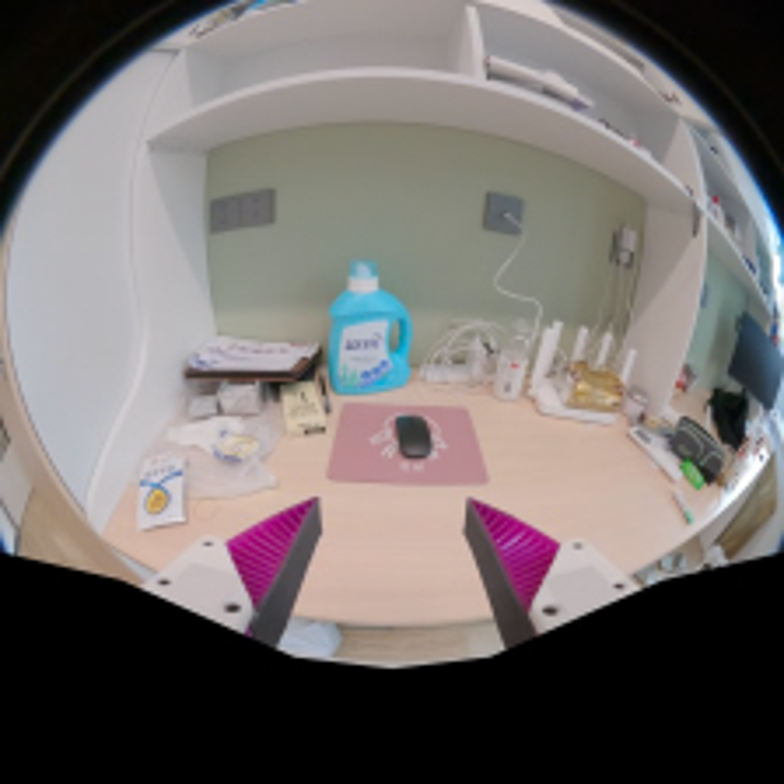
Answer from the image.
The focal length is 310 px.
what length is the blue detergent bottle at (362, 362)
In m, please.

That's around 0.262 m.

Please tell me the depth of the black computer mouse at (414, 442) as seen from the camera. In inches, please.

Its depth is about 20.5 in.

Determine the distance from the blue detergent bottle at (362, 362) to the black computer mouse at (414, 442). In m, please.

Roughly 0.204 m.

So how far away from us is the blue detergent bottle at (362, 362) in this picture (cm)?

About 62.1 cm from the camera.

